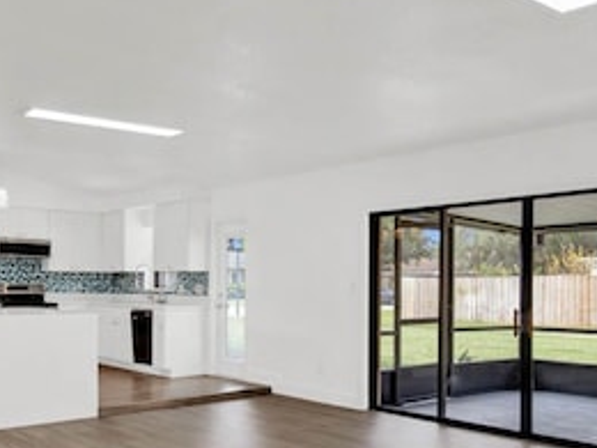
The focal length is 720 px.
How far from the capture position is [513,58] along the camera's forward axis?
4151 mm

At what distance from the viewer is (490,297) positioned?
6.77 meters

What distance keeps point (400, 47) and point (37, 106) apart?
296 centimetres

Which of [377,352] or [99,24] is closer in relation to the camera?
[99,24]

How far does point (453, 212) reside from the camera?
22.6 feet

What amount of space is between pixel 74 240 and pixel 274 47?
7.91m

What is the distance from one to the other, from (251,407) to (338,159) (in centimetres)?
277

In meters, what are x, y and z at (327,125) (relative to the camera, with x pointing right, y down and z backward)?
(0.25, -0.79, -5.93)

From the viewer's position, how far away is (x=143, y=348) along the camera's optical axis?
9.89 m

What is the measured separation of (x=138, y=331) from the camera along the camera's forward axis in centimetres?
995

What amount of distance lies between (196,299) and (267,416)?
324cm

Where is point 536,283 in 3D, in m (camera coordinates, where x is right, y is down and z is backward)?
(2.06, 0.52, -6.08)

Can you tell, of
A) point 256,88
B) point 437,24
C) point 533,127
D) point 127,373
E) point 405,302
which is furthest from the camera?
point 127,373

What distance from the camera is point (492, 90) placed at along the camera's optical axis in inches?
189

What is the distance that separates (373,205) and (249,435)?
267 cm

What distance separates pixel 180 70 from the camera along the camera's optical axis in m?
4.58

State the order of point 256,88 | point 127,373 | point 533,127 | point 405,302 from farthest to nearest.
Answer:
point 127,373 → point 405,302 → point 533,127 → point 256,88

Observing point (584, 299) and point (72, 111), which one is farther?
point (584, 299)

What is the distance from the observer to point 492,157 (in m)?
6.34

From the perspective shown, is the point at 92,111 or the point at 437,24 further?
the point at 92,111

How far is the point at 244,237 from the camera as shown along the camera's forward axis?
30.3 feet

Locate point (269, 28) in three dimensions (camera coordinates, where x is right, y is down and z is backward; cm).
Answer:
(-14, -99, -379)

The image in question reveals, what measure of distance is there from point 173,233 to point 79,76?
5.60 meters
